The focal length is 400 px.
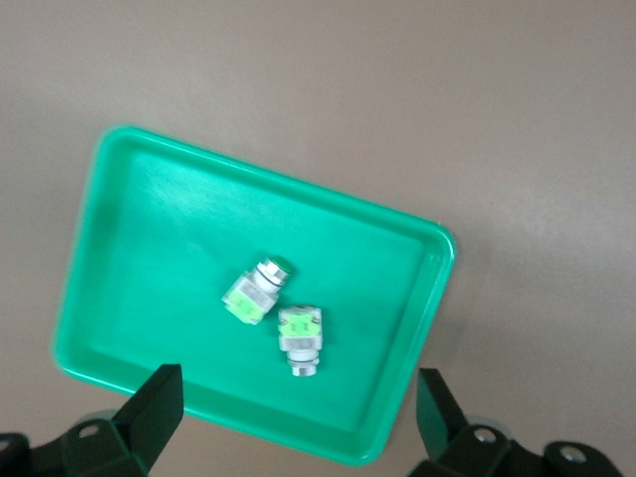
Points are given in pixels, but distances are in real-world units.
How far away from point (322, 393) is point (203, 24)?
14.65 inches

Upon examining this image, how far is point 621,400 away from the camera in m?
0.396

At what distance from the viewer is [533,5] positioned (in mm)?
347

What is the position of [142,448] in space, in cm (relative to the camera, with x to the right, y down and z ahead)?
(-5.2, 6.3, 11.9)

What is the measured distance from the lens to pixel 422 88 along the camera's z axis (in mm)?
361

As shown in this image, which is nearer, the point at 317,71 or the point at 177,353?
the point at 317,71

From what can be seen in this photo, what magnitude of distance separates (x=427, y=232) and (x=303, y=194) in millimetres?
118

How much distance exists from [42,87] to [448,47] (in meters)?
0.376

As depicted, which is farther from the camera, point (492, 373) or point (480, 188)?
point (492, 373)

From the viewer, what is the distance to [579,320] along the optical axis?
1.267 ft

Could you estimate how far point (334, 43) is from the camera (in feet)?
1.178

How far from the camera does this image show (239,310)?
14.42 inches

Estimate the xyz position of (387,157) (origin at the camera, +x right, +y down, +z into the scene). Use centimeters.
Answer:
(6.5, -7.5, 37.1)

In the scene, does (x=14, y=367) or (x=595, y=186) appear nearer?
(x=595, y=186)

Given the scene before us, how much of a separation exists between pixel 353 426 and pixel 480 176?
281mm

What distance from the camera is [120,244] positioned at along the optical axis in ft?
1.294

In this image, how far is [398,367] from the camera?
38.2 centimetres

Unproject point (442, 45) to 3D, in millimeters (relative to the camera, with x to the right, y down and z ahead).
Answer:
(112, -174, 355)

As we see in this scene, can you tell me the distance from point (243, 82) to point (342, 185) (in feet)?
0.430

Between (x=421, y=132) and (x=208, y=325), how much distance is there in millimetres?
280

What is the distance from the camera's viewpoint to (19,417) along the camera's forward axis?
0.425 meters
